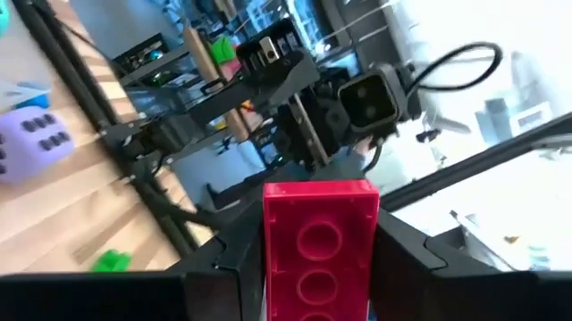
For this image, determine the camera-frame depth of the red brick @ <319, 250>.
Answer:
0.08 meters.
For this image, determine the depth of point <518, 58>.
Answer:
2.54 meters.
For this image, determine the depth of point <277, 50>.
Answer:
0.25 meters.
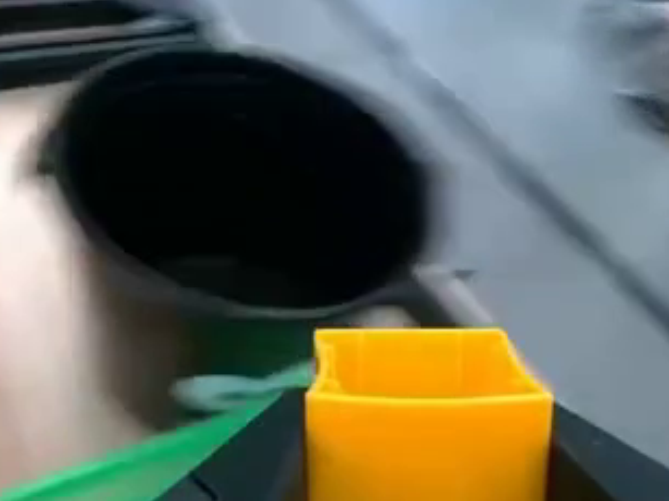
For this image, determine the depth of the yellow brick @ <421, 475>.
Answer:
0.08 meters.
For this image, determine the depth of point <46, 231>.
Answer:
0.37 meters.
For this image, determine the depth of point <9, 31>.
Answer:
0.45 meters.
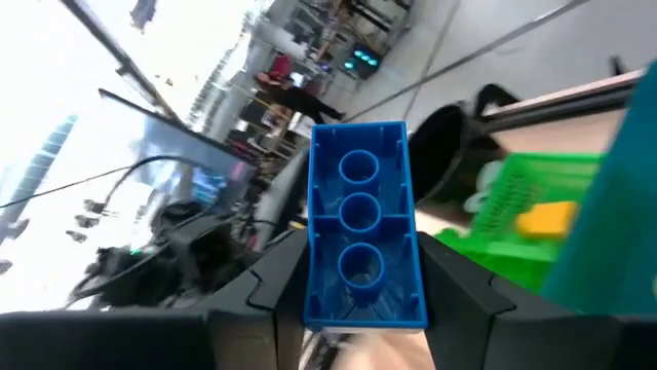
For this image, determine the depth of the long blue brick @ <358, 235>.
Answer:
0.10 meters.
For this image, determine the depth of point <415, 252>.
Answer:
0.09 meters.
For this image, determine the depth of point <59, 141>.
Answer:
3.06 meters.
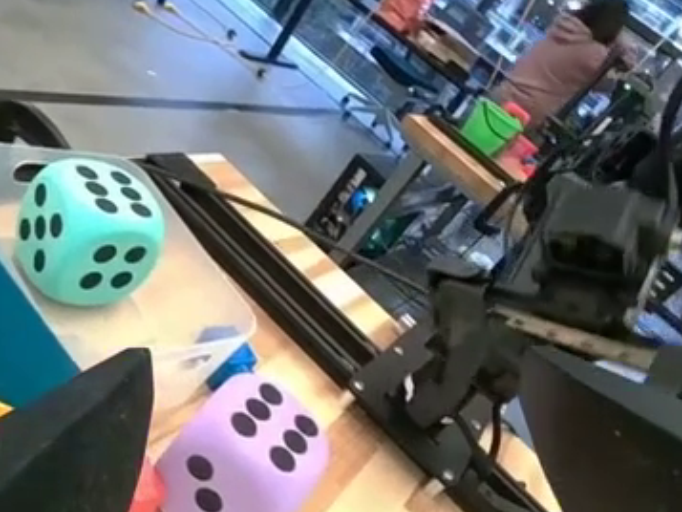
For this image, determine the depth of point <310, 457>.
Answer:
0.36 meters.
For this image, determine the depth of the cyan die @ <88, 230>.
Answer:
0.40 meters.
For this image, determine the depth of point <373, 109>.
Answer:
4.75 meters.
